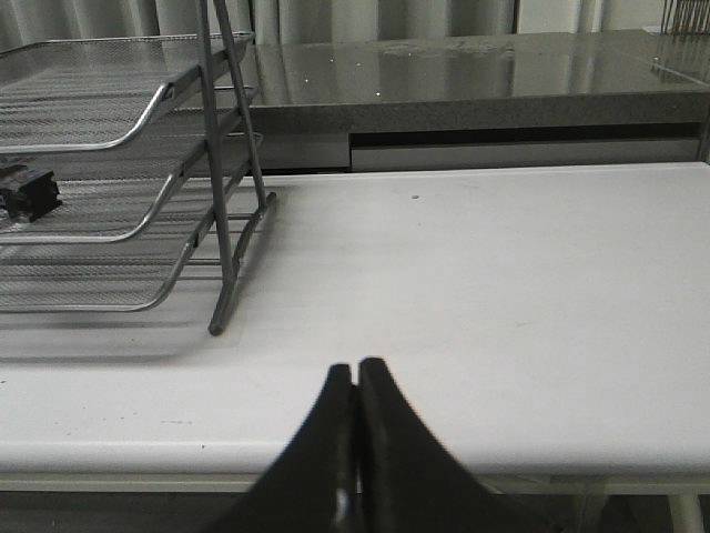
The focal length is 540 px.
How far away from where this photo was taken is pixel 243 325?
1.476 ft

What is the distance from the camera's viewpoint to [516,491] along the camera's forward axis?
33.7 centimetres

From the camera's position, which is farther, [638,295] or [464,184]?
[464,184]

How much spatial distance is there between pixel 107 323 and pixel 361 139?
41.6cm

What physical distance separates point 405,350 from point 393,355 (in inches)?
0.44

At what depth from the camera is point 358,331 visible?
436 millimetres

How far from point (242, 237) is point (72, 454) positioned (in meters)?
0.251

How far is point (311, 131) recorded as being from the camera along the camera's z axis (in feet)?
2.368

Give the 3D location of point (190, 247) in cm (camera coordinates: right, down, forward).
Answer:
(-12.3, -0.5, 41.8)

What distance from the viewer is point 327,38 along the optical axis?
1309 millimetres

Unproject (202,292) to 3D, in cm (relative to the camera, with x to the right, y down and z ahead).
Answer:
(-13.6, 3.5, 49.8)

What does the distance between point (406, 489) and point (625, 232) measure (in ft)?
1.863

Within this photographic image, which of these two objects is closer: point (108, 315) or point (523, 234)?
point (108, 315)

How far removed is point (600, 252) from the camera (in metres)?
0.528

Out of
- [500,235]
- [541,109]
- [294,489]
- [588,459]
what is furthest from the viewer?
[541,109]

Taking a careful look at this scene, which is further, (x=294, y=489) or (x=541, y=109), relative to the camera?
(x=541, y=109)

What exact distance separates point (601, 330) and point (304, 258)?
0.275 metres

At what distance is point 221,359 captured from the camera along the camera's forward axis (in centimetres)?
41.4

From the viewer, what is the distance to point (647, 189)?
0.656 meters

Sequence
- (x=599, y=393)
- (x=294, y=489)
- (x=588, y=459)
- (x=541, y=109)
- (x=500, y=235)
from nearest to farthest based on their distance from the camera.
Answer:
(x=294, y=489), (x=588, y=459), (x=599, y=393), (x=500, y=235), (x=541, y=109)

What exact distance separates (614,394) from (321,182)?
1.502 feet

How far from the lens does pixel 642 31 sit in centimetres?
115.1

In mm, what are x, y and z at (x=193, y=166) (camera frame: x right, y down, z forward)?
(-122, -67, 422)
